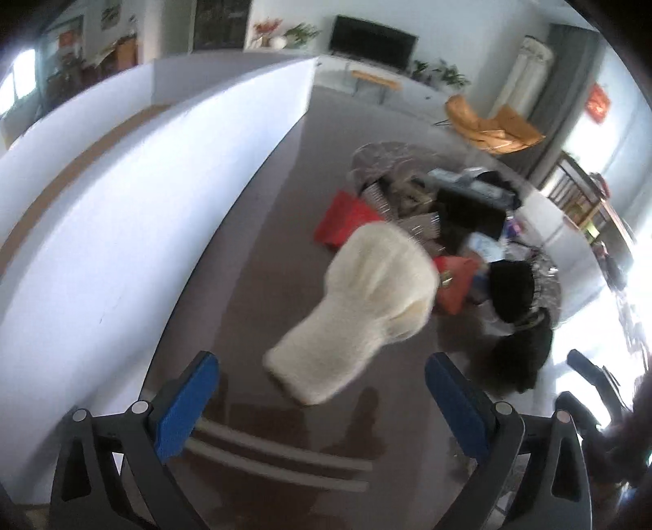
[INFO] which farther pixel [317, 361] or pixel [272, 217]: Pixel [272, 217]
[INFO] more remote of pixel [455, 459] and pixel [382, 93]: Pixel [382, 93]
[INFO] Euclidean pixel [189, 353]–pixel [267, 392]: 5 cm
